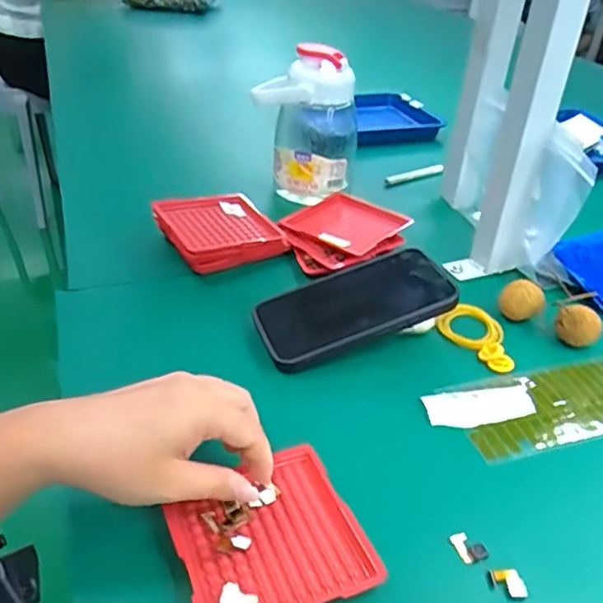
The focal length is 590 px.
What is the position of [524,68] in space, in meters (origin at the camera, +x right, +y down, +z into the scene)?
(0.182, -0.190, 0.480)

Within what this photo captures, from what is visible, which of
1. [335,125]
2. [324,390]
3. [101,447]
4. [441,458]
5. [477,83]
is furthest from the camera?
[335,125]

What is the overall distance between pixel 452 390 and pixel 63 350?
33.9 centimetres

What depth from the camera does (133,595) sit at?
30.0 centimetres

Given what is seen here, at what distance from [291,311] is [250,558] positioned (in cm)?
21.2

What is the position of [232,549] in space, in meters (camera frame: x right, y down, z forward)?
(-0.038, 0.135, 0.322)

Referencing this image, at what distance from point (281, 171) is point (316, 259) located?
15.6 cm

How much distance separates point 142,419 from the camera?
29.5 cm

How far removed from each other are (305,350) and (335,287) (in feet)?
0.240

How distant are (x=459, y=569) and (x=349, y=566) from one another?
0.063m

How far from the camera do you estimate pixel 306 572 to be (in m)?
0.320

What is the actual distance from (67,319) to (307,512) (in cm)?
28.8

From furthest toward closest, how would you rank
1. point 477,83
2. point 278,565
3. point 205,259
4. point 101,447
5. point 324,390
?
1. point 477,83
2. point 205,259
3. point 324,390
4. point 278,565
5. point 101,447

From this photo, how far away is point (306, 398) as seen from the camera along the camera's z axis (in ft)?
1.481

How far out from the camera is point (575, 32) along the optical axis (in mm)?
458

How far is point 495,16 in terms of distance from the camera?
1.838 ft

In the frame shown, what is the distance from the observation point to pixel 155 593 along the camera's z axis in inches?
11.88

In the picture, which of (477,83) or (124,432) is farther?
(477,83)

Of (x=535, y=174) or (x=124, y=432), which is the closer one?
(x=124, y=432)

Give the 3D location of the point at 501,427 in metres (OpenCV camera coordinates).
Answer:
(0.143, 0.090, 0.422)

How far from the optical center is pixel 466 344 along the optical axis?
0.492m

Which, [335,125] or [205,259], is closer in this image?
[205,259]

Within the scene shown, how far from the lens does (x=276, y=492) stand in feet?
1.185
